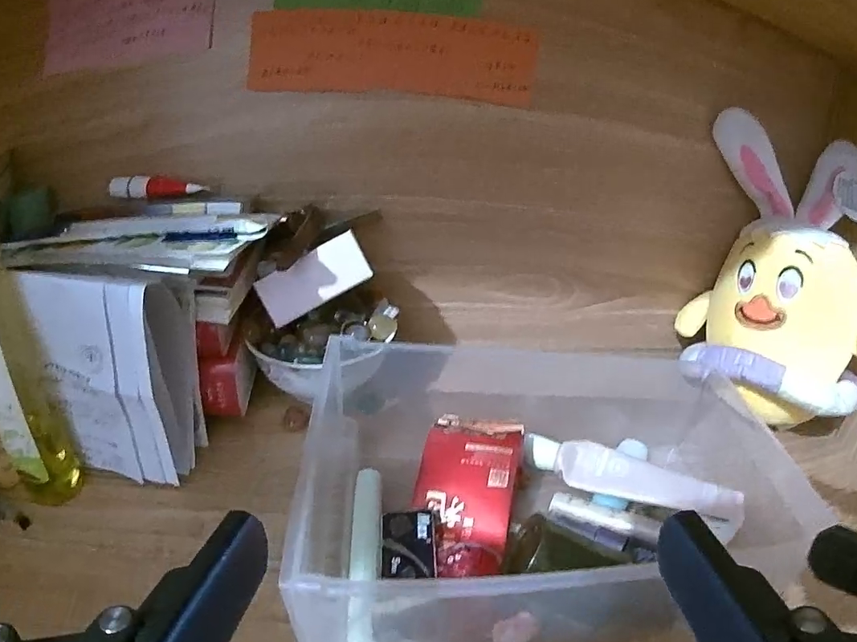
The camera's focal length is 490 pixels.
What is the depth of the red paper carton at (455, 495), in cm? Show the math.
Real size ≈ 5.5 cm
Endpoints: (413, 488), (512, 506)
Size in pixels = √((512 - 413)² + (506 - 488)²) = 101 px
Depth = focal length × real size / size in pixels = 490 × 5.5 / 101 = 26.7 cm
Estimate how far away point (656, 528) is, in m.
0.247
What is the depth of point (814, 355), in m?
0.313
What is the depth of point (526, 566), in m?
0.214
